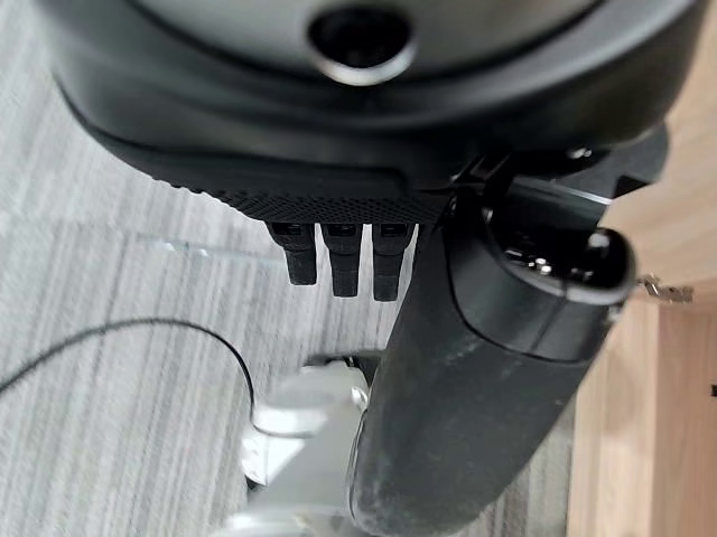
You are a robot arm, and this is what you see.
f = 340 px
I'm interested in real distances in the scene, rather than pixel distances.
The segment joining the point at x=425, y=318 and the point at x=492, y=74 has a length of 0.042 m.
Of the point at x=623, y=479 and the point at x=492, y=74, the one sitting further away is the point at x=623, y=479.
By my estimate, the point at x=425, y=318 is 0.068 m from the camera.
